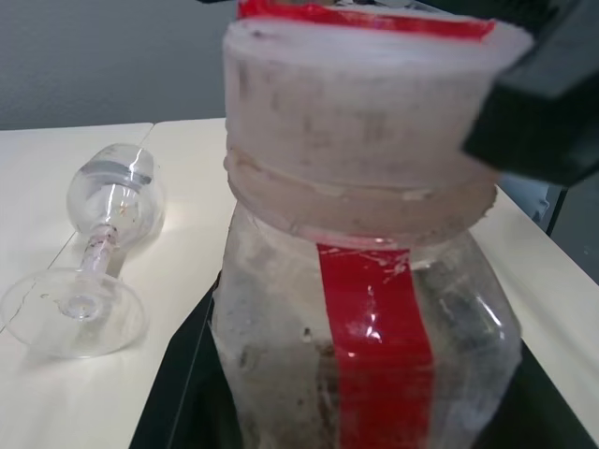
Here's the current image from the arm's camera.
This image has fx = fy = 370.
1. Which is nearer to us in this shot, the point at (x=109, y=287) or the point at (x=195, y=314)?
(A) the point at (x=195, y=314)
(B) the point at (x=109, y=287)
A
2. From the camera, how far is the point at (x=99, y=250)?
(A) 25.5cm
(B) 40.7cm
A
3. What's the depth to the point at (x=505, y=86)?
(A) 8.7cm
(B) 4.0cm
A
